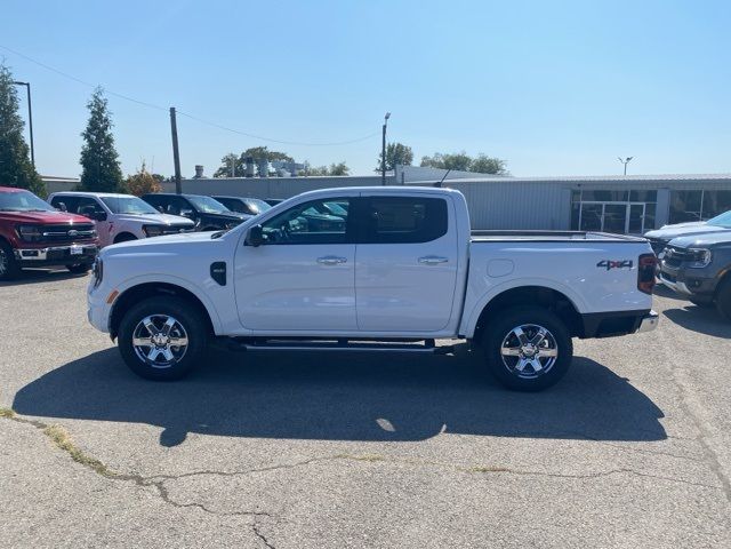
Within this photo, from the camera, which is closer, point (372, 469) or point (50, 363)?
point (372, 469)

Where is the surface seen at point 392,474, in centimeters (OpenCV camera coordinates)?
(18, 135, 416)

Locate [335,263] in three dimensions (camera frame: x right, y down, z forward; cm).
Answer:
(-29, -10, 586)

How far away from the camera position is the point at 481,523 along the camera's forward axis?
11.7 feet

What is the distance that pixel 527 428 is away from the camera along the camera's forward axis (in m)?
5.03

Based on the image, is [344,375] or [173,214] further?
[173,214]

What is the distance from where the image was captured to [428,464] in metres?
4.30

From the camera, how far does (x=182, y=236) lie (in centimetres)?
667

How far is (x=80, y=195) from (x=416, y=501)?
14472mm

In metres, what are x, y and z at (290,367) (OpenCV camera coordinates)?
(-0.82, 1.01, 6.71)

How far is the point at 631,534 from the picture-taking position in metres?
3.44

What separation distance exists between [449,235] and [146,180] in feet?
135

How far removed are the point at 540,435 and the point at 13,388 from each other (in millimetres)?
4808

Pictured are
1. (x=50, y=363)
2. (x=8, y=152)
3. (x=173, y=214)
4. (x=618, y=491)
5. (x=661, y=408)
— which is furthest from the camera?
(x=8, y=152)

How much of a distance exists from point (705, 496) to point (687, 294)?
6.74m

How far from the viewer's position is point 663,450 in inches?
182

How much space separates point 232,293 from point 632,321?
3.87 m

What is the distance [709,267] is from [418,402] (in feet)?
20.8

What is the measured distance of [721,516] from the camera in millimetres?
3641

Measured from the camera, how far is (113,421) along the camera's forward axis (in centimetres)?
504

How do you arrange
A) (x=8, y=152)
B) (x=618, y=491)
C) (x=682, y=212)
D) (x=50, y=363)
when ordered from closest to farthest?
(x=618, y=491), (x=50, y=363), (x=8, y=152), (x=682, y=212)

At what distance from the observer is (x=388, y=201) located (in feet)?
19.9

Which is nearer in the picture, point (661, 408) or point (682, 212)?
point (661, 408)
